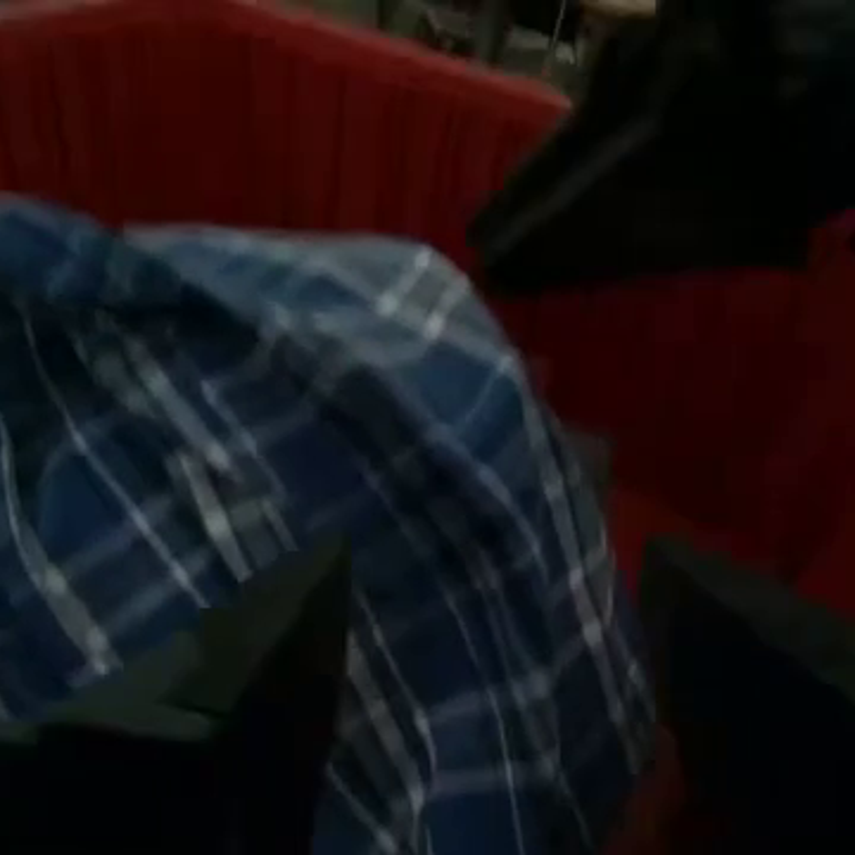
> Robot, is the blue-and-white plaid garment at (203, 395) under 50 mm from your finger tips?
Nope
